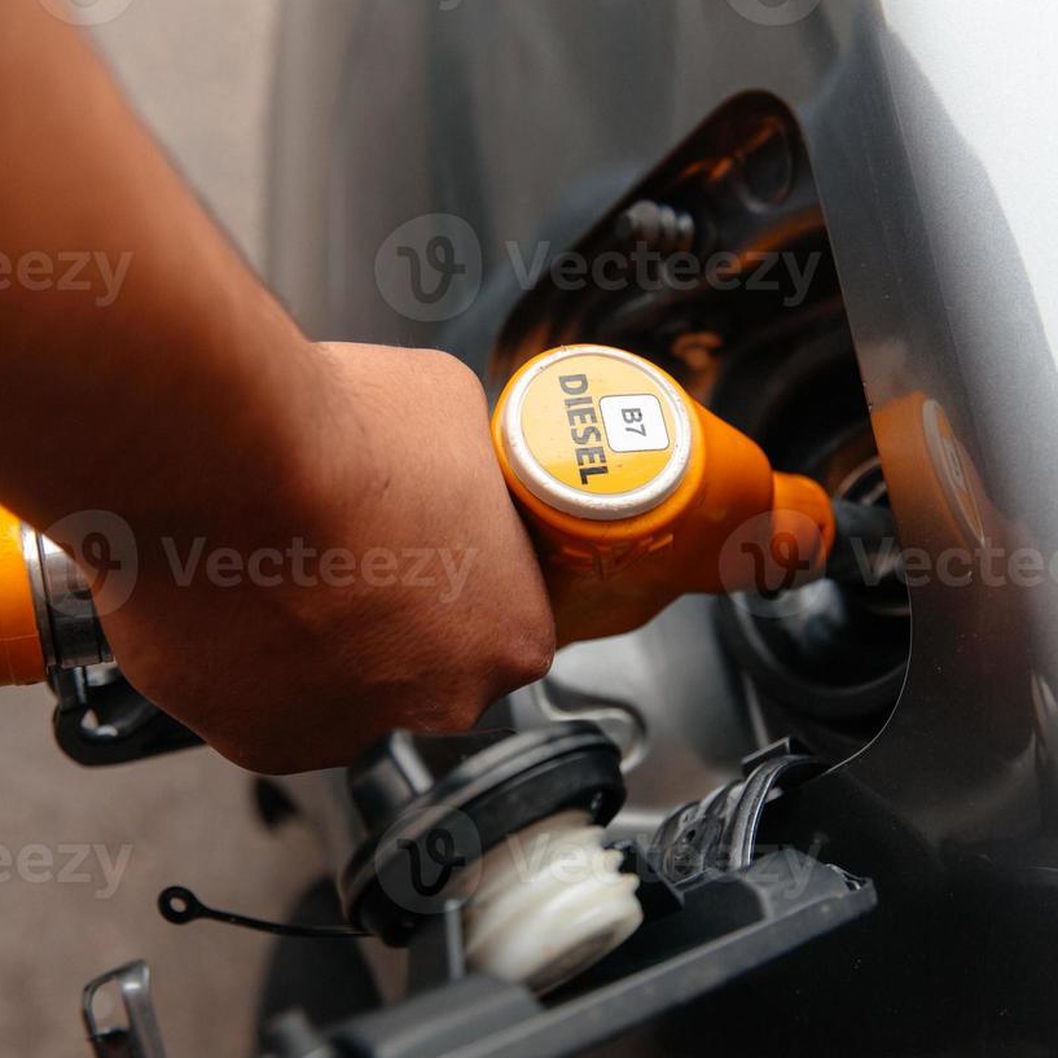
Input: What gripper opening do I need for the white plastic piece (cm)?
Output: 4.5 cm
